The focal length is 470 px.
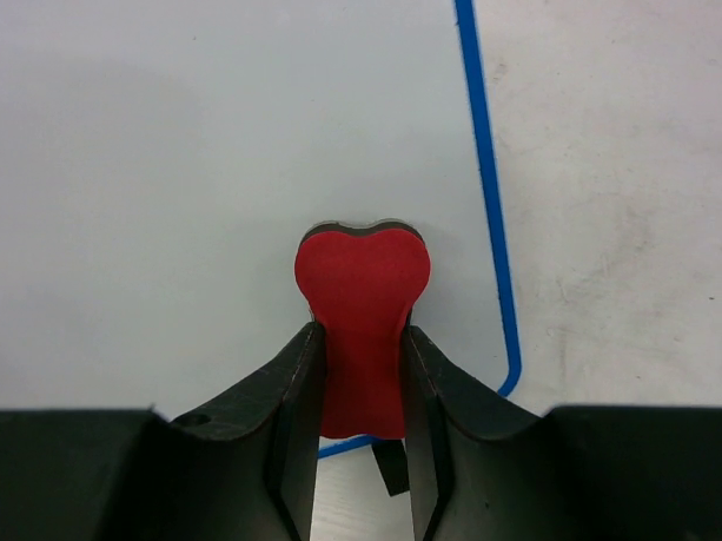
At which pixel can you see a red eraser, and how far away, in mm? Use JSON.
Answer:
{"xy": [362, 302], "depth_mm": 135}

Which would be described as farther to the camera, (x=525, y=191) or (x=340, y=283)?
(x=525, y=191)

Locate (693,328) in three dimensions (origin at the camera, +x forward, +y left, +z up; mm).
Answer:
(231, -168, -29)

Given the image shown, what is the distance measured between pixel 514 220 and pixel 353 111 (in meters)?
0.110

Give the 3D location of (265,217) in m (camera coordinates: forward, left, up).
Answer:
(0.255, 0.052, 0.029)

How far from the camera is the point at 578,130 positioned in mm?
256

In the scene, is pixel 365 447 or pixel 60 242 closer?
pixel 365 447

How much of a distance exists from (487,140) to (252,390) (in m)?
0.214

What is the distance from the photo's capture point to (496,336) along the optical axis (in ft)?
0.772

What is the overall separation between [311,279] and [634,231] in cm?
19.4

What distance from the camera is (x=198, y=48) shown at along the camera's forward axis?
0.282 metres

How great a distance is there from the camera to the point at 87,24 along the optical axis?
291 millimetres

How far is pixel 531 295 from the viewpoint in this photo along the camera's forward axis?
239 mm

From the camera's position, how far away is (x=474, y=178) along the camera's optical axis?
0.254m

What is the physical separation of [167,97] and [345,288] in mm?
211

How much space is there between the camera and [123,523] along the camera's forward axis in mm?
33

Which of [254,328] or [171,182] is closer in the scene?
[254,328]

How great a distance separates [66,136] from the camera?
0.904 ft
